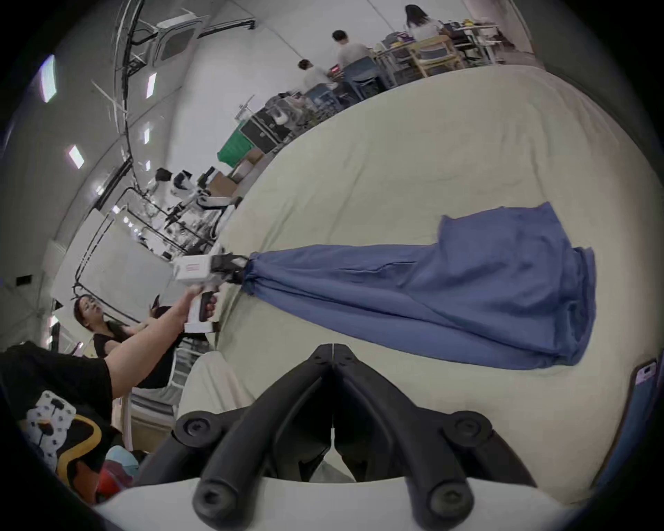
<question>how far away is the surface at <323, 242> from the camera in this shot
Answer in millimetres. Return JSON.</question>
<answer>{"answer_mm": 403}</answer>
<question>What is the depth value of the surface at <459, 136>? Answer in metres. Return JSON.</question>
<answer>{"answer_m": 0.312}</answer>
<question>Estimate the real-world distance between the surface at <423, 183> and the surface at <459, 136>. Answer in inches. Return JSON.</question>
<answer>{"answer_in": 7.0}</answer>
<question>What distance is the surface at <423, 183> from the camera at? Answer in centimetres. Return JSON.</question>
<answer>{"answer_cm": 31.5}</answer>
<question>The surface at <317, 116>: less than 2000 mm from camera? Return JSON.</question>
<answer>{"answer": false}</answer>
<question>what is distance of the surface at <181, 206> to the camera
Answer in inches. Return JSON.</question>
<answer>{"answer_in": 73.8}</answer>
